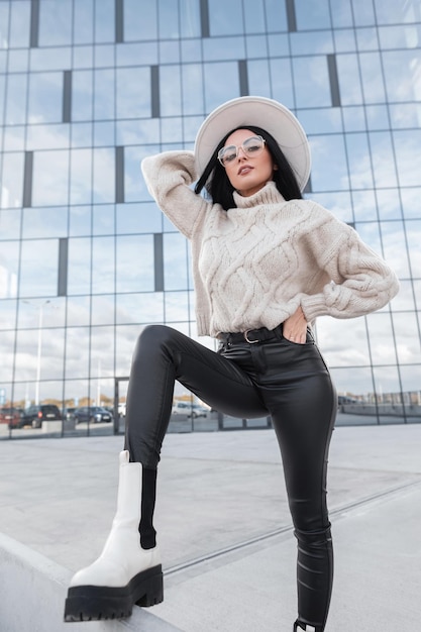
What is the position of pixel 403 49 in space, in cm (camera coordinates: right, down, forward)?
(842, -1162, 1783)

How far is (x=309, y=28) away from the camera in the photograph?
18.0 m

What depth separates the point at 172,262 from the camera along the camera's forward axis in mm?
16609

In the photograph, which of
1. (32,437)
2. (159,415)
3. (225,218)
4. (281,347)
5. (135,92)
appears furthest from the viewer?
(135,92)

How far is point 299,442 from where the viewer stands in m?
1.37

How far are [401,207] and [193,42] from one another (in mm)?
11690

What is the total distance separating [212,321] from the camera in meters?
1.62

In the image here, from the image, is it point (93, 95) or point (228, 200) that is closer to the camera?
point (228, 200)

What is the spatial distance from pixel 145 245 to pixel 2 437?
930cm

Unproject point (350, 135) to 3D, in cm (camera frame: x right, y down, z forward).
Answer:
(596, -765, 1733)

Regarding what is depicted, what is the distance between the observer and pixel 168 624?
1080mm

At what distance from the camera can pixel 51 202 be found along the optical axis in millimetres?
17266

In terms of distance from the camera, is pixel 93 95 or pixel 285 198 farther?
pixel 93 95

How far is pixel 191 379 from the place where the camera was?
52.6 inches

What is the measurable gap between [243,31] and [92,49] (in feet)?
22.5

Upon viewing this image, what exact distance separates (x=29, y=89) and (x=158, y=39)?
6177 millimetres

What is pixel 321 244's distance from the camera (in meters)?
1.58

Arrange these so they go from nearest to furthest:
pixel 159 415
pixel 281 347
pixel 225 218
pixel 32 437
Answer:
pixel 159 415, pixel 281 347, pixel 225 218, pixel 32 437

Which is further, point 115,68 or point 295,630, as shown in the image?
point 115,68

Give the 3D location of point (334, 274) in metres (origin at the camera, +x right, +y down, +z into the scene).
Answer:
(0.49, -0.17, 1.62)

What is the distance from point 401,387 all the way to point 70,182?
15811mm

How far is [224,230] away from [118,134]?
18.5 meters

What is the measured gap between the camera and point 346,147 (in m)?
17.2
